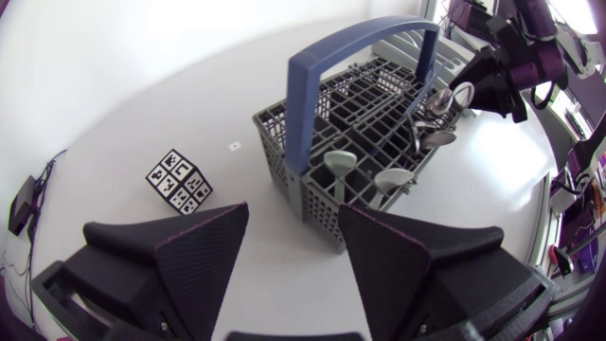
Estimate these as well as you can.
- Taking depth into account, what's the distance between the point at column 248, row 293 and the point at column 125, row 197 (millimetres)? No need to be exact. Spell it out.
- Two hundred seventy-one millimetres
- quick check: the point at column 168, row 242 or the point at column 248, row 293 closer to cam?
- The point at column 168, row 242
- Of the point at column 393, row 20 and the point at column 204, row 316, which sits deeper in the scene?
- The point at column 393, row 20
